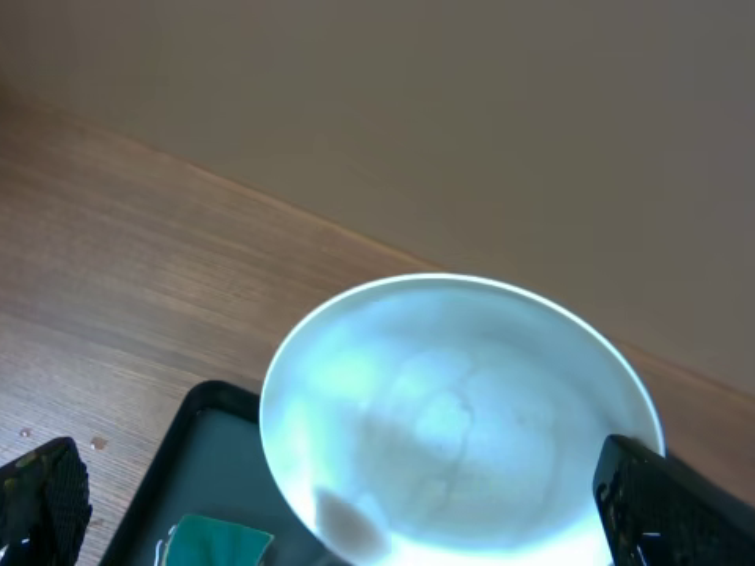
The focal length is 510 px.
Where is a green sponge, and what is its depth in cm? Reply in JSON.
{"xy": [209, 543], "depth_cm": 35.2}
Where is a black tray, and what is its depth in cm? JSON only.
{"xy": [206, 478], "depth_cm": 40.6}
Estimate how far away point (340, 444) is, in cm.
27.0
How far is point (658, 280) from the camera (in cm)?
56.1
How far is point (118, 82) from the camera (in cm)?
57.6
